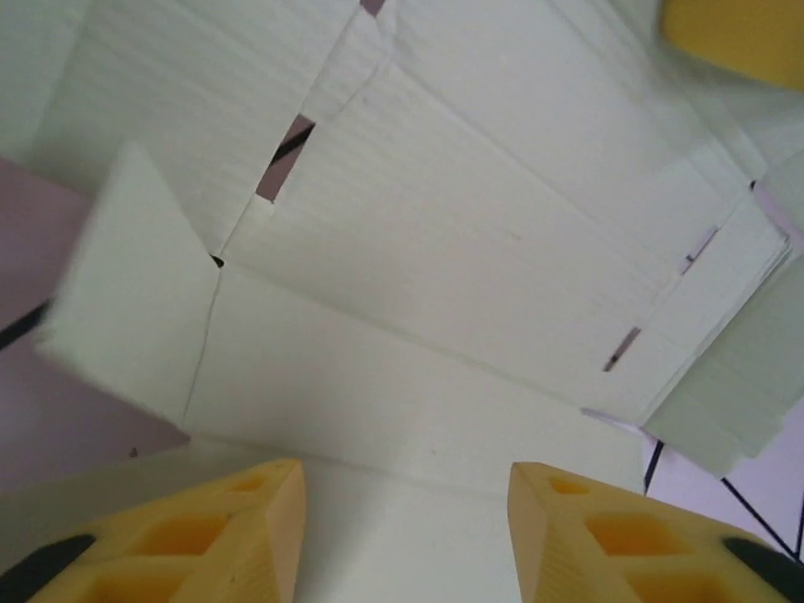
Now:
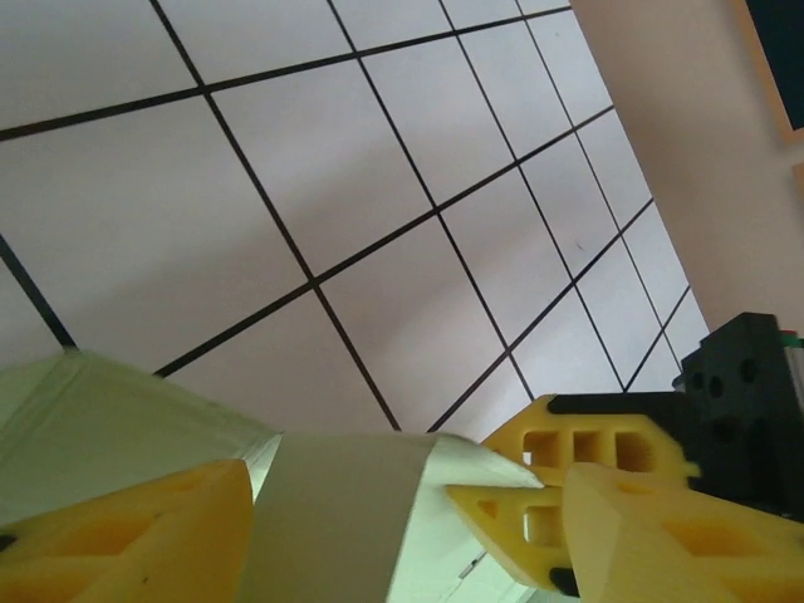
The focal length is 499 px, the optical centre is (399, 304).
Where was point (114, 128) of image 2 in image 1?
out of view
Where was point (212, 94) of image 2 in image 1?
out of view
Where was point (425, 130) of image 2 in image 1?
out of view
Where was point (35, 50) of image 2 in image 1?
out of view
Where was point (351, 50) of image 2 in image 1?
out of view
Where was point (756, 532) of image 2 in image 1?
on the gripper
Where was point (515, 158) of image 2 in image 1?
out of view
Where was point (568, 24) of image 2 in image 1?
out of view
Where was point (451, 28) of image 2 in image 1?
out of view
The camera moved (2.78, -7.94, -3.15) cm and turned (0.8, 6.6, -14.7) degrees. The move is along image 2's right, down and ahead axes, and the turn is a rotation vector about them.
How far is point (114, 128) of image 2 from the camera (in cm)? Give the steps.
Match in image 1: out of view, so can't triangulate
Estimated depth ≈ 19.6 cm
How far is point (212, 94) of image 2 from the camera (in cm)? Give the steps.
Match in image 1: out of view, so can't triangulate
Estimated depth ≈ 22.5 cm
